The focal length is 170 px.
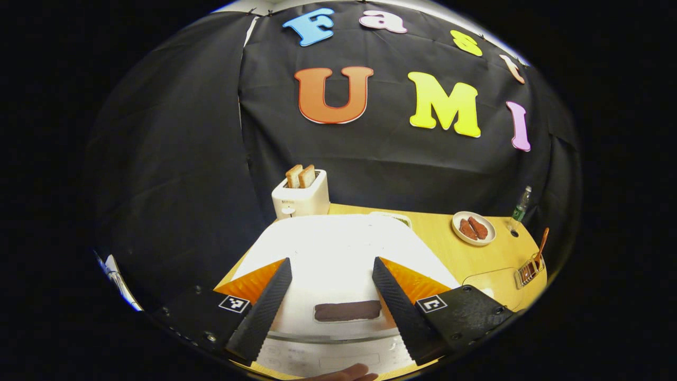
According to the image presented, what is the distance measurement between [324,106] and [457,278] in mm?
753

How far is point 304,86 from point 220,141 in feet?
1.353

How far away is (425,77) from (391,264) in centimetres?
72.4

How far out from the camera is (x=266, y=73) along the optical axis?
1.596ft

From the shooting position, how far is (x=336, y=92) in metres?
0.536

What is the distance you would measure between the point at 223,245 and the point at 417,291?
2.682 feet

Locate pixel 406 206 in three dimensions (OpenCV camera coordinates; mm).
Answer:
(297, 62, 687)

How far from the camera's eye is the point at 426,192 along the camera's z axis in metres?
0.643

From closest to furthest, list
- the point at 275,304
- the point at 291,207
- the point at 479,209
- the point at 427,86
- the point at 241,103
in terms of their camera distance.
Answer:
the point at 275,304 → the point at 291,207 → the point at 427,86 → the point at 241,103 → the point at 479,209

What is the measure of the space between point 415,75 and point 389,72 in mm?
104

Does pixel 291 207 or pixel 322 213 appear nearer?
pixel 291 207

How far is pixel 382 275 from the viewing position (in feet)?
0.416

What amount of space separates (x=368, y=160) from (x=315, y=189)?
286 mm

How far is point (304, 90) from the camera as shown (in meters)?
0.540

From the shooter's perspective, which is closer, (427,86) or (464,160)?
(427,86)

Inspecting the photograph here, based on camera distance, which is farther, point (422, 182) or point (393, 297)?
point (422, 182)

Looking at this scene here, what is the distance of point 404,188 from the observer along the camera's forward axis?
0.656 metres

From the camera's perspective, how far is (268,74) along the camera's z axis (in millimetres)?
492

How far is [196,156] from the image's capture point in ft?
1.467

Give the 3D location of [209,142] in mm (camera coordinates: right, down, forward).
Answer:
(-489, -222, 480)

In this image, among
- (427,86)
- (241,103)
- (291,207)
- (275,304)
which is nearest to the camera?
(275,304)

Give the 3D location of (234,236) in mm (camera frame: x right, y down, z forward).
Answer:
(-489, 231, 671)

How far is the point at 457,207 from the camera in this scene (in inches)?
25.13
